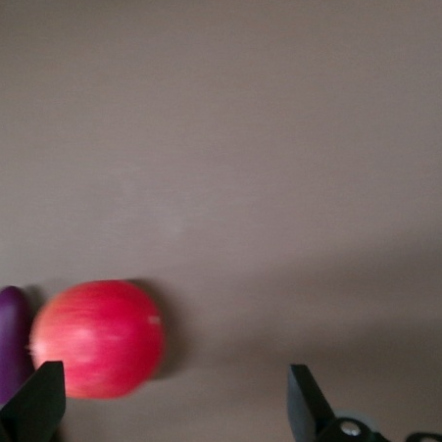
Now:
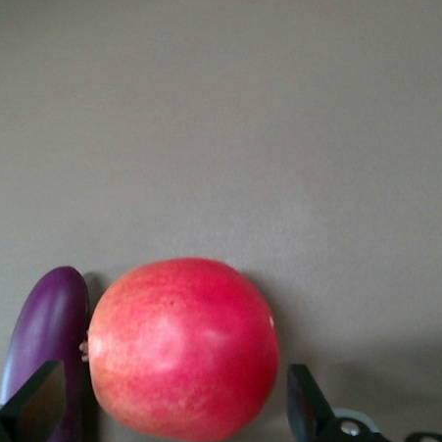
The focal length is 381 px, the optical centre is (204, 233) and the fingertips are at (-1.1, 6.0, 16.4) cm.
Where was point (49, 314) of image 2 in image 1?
[2, 325]
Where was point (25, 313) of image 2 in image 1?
out of view
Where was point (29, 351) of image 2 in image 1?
out of view
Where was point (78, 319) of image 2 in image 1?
[23, 325]
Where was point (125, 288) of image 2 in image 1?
[55, 312]
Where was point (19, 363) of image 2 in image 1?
out of view
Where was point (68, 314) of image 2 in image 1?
[15, 323]
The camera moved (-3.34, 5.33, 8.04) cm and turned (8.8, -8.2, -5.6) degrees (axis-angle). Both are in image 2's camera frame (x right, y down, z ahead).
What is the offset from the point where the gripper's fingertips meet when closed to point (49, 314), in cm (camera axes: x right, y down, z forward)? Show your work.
In image 1: (2, 325)
Lens distortion: small
Corrected for the turn = (2, 325) rotated by (-8.8, 8.2, 5.6) degrees = (50, 364)
Shift in y = 364 - 314 = 50 px
Pixels from centre = 364 - 233 = 131 px
Depth = (focal length · move down - pixels from centre · move ahead) / shift = (381 · 5.33 - 131 · 8.04) / 50 = (2030.73 - 1053.24) / 50 = 977.49 / 50 = 19.5 cm
Right of the camera = (x - centre x) · depth / focal length = (49 - 204) · 19.5 / 381 = -7.9 cm
Down from the camera = (y - centre y) · depth / focal length = (314 - 233) · 19.5 / 381 = 4.1 cm
Offset = (right, down, depth) - fingertips = (-7.9, 4.1, 19.5) - (-1.1, 6.0, 16.4) = (-6.8, -1.9, 3.1) cm
Would closing now pinch that exact spot? no
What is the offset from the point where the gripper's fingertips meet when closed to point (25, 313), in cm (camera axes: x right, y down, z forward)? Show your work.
In image 1: out of view, so can't triangulate
Estimated depth ≈ 19.8 cm
Right of the camera = (x - centre x) · depth / focal length = (25 - 204) · 19.8 / 381 = -9.3 cm
Down from the camera = (y - centre y) · depth / focal length = (313 - 233) · 19.8 / 381 = 4.2 cm
Offset = (right, down, depth) - fingertips = (-9.3, 4.2, 19.8) - (-1.1, 6.0, 16.4) = (-8.2, -1.8, 3.4) cm
Would closing now pinch that exact spot? no
